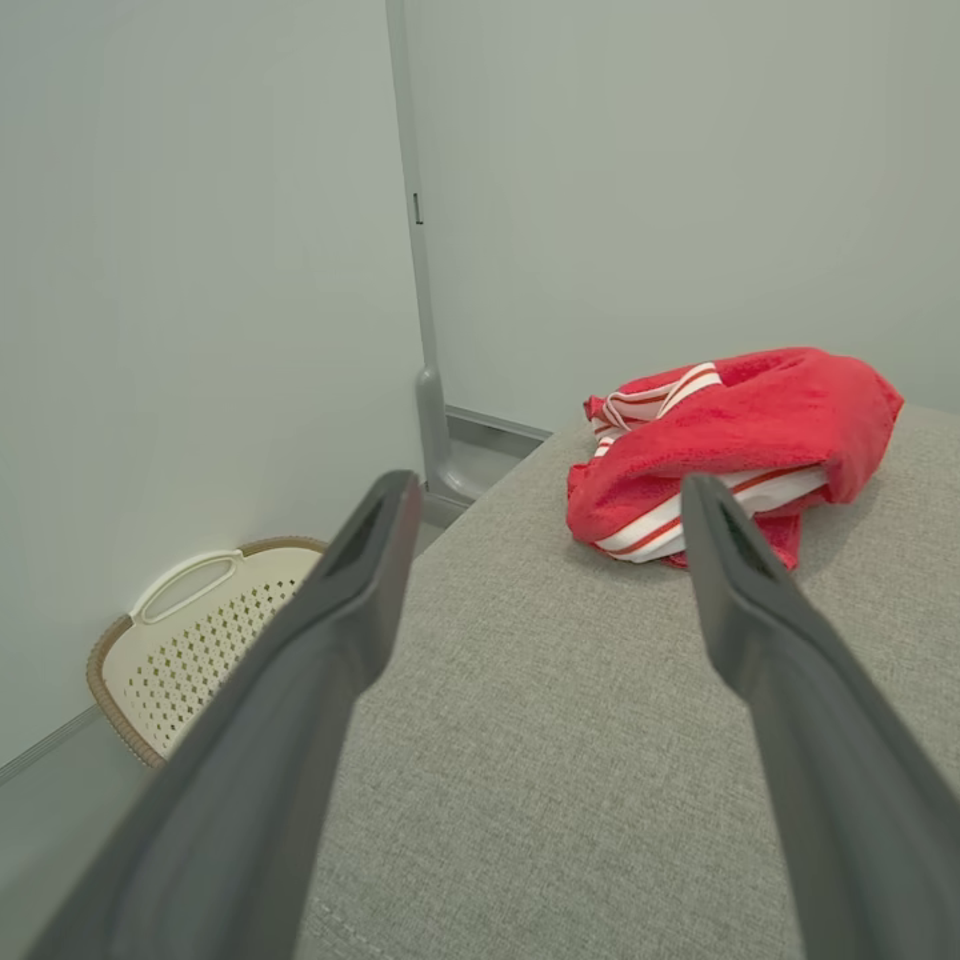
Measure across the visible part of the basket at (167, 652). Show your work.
True span ≈ 20.4 cm
Edges: (113, 725), (250, 545)
Span in the image = √((250 - 113)² + (725 - 545)²) = 226 px
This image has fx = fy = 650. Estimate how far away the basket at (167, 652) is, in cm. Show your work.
Distance = focal length × true span / span in the image = 650 × 20.4 / 226 = 58.7 cm
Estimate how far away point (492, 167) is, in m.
0.897
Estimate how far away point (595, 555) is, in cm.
34.8
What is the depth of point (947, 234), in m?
0.675
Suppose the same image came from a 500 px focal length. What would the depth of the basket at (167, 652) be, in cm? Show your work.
Distance = focal length × true span / span in the image = 500 × 20.4 / 226 = 45.1 cm
